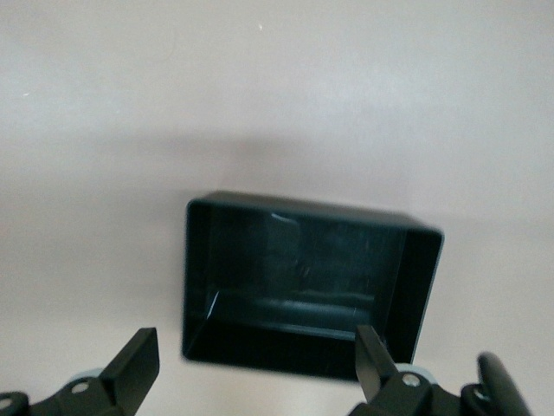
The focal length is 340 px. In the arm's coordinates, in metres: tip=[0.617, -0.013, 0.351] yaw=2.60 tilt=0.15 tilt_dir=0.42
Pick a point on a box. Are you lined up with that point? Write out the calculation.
Box: at (286, 275)
Where the gripper would land: (289, 193)
Gap right in the image ~ -0.006 m
Gap up in the image ~ -0.131 m
Image right, in the arm's axes = (cos(yaw), sin(yaw)) = (cos(2.60), sin(2.60)) = (-0.857, 0.516)
Image up, in the arm's axes = (-sin(yaw), cos(yaw)) = (-0.516, -0.857)
Move = gap right * image right + gap up * image up = -0.006 * (-0.857, 0.516) + (-0.131) * (-0.516, -0.857) = (0.073, 0.109) m
Goal = tip + move = (0.617, -0.013) + (0.073, 0.109) = (0.690, 0.096) m
Length of the move = sqrt(0.073**2 + 0.109**2) = 0.131 m
Lined up (within 0.02 m)? 0.131 >= 0.02, so no
